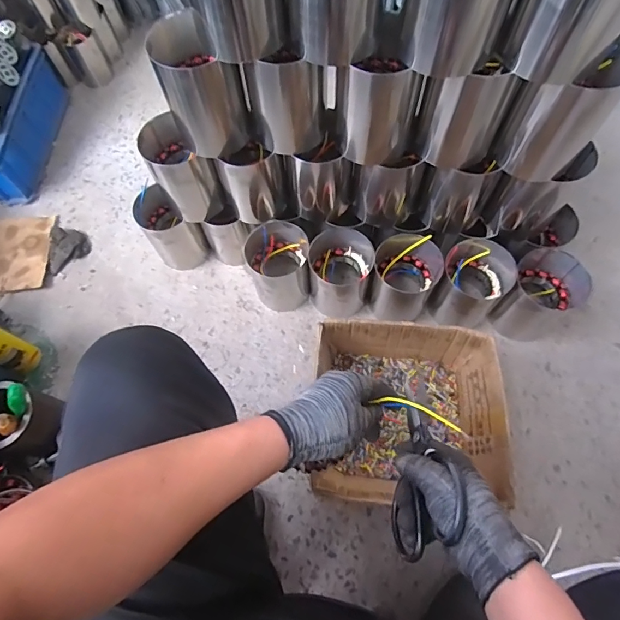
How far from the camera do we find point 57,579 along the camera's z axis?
0.27 metres

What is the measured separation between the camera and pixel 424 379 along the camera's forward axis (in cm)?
84.5

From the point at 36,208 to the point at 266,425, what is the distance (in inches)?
38.85

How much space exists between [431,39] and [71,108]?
103.6 centimetres

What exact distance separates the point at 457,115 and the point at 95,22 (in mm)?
1010

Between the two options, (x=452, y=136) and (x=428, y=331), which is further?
(x=428, y=331)

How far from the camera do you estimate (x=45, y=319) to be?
936 millimetres

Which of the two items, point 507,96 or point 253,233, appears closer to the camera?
point 507,96

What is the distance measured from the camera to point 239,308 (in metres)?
0.94

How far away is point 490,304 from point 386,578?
513 mm

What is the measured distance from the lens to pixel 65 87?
1.20 metres

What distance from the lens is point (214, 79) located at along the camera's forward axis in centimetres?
61.4

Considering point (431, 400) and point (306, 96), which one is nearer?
point (306, 96)

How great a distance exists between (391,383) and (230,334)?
1.122ft

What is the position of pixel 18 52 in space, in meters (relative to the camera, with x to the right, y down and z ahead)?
(-0.696, -0.613, 1.011)

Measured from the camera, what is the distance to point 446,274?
81.0 cm

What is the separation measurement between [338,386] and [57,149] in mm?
1061

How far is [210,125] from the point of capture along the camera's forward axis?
682mm

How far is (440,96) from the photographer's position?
600 millimetres

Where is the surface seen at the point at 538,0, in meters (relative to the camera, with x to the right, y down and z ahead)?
(0.244, -0.332, 0.474)

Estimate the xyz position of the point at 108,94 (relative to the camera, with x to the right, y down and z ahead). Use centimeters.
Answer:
(-56.0, -60.1, 119.0)

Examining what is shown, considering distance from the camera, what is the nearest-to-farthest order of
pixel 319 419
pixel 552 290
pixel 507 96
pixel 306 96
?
pixel 319 419, pixel 507 96, pixel 306 96, pixel 552 290

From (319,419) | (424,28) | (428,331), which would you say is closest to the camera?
(319,419)
